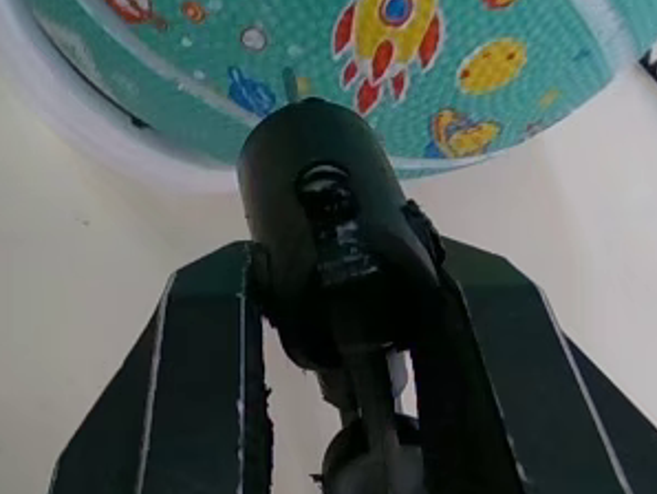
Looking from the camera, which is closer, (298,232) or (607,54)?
(298,232)

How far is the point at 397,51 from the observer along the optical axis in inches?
5.68

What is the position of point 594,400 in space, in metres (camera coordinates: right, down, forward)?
(0.021, 0.012, 0.071)

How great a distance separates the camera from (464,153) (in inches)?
6.76

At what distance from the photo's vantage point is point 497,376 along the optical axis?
0.234 feet

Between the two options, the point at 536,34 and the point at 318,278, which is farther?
the point at 536,34

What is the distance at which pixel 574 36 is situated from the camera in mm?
151

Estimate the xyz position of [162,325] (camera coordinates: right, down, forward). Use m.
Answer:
(-0.015, 0.007, 0.077)

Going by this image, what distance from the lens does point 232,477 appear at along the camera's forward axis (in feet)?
0.207

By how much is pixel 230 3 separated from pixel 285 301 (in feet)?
0.227

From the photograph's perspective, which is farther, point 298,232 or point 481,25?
point 481,25

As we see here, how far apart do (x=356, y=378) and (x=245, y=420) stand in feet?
0.083

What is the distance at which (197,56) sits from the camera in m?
0.148

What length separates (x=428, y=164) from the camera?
0.570 ft

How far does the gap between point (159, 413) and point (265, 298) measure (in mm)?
23

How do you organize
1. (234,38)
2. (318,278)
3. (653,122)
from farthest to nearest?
1. (653,122)
2. (234,38)
3. (318,278)

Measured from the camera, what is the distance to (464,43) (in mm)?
145

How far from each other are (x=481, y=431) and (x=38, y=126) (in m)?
0.167

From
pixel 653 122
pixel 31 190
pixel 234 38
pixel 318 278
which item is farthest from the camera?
pixel 653 122

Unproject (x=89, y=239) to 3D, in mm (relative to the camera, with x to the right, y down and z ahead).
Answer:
(-57, -2, 204)

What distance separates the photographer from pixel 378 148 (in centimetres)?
10.7

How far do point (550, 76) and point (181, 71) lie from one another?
0.217ft
